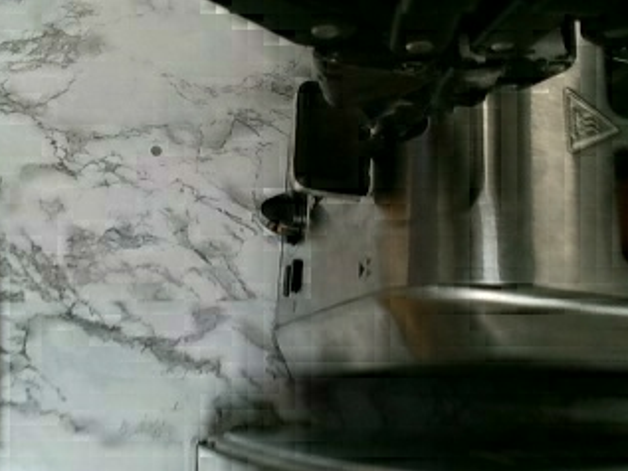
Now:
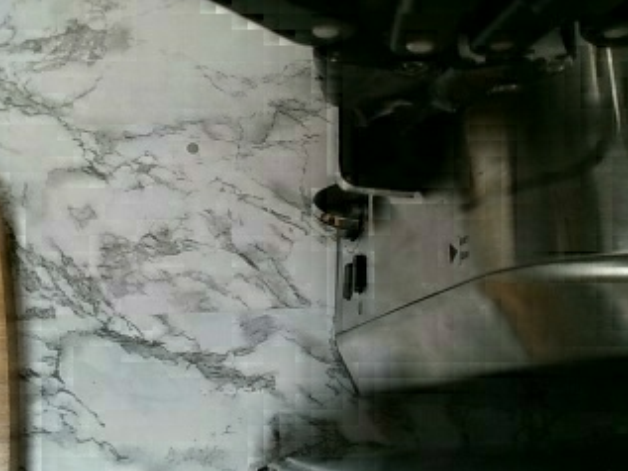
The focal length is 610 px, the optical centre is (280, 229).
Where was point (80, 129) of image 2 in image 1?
[52, 128]
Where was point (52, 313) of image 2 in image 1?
[21, 297]
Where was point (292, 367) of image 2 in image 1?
[236, 353]
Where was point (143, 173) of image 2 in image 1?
[109, 171]
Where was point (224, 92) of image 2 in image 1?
[188, 99]
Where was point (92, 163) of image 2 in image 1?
[62, 160]
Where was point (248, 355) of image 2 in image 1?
[198, 341]
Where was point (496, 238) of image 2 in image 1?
[395, 263]
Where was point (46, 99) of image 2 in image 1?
[22, 99]
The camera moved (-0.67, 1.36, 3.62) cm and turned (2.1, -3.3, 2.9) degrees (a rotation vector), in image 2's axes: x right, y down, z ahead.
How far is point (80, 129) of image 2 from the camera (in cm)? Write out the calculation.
Match in image 1: (52, 128)
Lens distortion: small
With the camera's turn undone = (52, 128) rotated by (-2.1, 3.3, -2.9) degrees = (88, 163)
Shift in y = 163 - 129 = 34 px
Pixels from centre = 163 - 229 = -66 px
Depth = (focal length * move down - pixels from centre * move ahead) / shift = (610 * 1.36 - (-66) * 3.62) / 34 = (829.6 - (-238.92)) / 34 = 1068.52 / 34 = 31.4 cm
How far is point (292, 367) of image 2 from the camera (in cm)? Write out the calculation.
Match in image 1: (236, 353)
Lens distortion: small
With the camera's turn undone = (236, 353) rotated by (-2.1, 3.3, -2.9) degrees = (278, 377)
Shift in x = 278 - 292 = -14 px
Pixels from centre = 278 - 280 = -2 px
Depth = (focal length * move right - pixels from centre * move ahead) / shift = (610 * (-0.67) - (-2) * 3.62) / (-14) = (-408.7 - (-7.24)) / (-14) = -401.46 / (-14) = 28.7 cm
